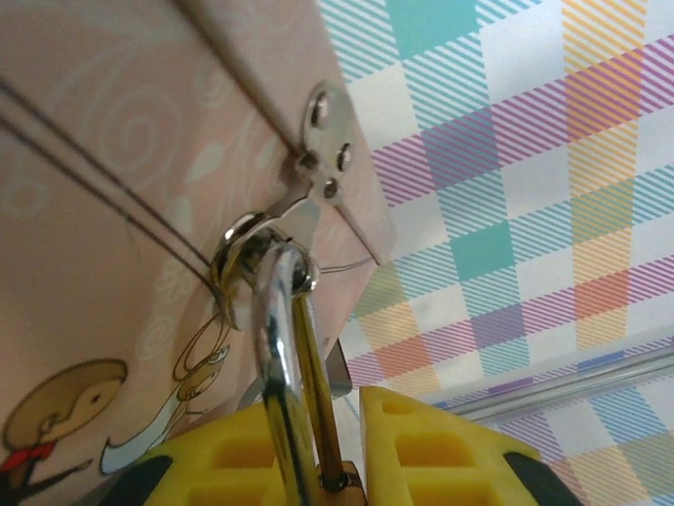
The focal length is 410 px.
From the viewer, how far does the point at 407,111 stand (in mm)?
485

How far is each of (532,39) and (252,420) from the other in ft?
1.688

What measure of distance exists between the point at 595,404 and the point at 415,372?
35.8 cm

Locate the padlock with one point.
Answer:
[279,359]

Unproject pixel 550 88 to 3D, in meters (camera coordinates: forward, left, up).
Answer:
(0.481, -0.258, 0.195)

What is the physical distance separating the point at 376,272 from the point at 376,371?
0.779ft

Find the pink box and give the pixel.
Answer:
[106,211]

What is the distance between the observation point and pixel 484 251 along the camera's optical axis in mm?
620

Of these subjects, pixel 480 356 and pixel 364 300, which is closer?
pixel 364 300

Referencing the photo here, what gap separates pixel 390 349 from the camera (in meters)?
0.732

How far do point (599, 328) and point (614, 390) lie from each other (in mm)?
153

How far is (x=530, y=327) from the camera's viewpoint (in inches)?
28.81

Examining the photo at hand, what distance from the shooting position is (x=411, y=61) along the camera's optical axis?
45.3cm

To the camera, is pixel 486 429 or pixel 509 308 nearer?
pixel 486 429

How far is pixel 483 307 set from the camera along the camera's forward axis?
0.691 metres

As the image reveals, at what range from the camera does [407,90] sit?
470 mm

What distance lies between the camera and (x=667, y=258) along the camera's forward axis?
2.145 feet

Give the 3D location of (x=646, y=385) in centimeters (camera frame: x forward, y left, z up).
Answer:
(78.3, -60.3, -25.0)

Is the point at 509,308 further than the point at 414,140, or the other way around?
the point at 509,308
